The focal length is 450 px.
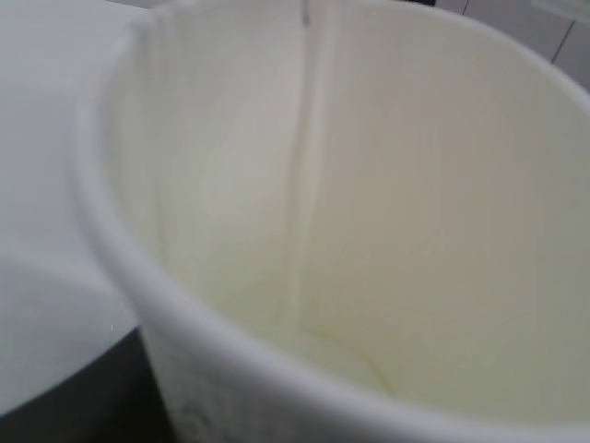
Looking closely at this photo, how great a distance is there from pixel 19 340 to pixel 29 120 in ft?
0.493

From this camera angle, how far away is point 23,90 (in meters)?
0.296

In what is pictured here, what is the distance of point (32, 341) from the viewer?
181 mm

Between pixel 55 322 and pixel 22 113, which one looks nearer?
pixel 55 322

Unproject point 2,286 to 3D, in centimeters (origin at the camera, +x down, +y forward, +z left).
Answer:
(3.4, 19.5, 12.5)

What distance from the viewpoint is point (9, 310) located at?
0.189 m

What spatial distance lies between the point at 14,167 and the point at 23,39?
0.499 ft

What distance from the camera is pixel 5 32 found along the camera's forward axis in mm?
348

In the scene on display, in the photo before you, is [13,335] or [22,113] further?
[22,113]

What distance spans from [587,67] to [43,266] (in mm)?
629

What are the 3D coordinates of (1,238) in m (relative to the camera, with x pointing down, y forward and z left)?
(0.015, 0.213, 0.136)

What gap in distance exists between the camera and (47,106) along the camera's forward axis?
0.288m

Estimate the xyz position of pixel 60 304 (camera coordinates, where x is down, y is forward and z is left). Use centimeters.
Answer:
(4.1, 19.3, 9.9)

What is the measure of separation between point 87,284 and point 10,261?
37 millimetres

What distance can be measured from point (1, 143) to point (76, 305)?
12.5cm

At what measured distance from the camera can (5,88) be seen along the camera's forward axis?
0.972ft

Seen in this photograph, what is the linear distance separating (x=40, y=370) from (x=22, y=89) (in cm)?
20.1

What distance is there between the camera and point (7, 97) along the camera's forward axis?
0.949 feet

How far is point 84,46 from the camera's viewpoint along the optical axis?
1.144 ft

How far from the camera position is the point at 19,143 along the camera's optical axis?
26.1 cm
